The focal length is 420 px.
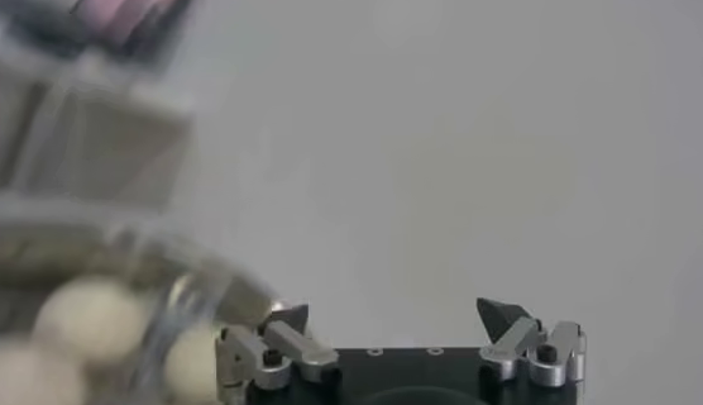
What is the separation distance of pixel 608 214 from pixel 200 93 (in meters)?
0.81

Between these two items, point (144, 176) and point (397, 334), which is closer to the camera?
point (397, 334)

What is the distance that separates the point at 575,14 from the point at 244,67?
0.60 meters

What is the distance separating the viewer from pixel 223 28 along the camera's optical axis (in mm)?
913

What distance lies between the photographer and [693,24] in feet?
1.39

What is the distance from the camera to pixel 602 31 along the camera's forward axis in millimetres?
479

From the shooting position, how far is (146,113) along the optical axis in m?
1.02

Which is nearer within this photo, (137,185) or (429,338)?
(429,338)

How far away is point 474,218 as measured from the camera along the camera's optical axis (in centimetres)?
53.4

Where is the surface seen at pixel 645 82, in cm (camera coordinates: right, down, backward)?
(32.4, -13.2, -44.0)

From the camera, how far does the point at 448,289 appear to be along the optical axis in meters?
0.54

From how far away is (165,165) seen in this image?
3.106 feet

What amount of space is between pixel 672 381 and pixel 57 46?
101.3 centimetres

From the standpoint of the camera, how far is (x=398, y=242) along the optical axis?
1.939ft

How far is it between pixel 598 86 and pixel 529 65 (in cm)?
9.2

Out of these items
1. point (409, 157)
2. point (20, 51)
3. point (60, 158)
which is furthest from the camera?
point (60, 158)

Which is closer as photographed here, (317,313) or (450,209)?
(450,209)

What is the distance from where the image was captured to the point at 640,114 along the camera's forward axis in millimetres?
438

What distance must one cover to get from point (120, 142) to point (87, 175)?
164mm

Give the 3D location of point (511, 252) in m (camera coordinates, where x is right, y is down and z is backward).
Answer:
(0.196, 0.061, -0.498)

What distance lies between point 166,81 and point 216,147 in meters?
0.27

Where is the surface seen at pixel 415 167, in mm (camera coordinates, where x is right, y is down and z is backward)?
(93, -50, -599)

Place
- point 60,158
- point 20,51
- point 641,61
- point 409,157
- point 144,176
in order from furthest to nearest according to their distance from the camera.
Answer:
1. point 60,158
2. point 144,176
3. point 20,51
4. point 409,157
5. point 641,61
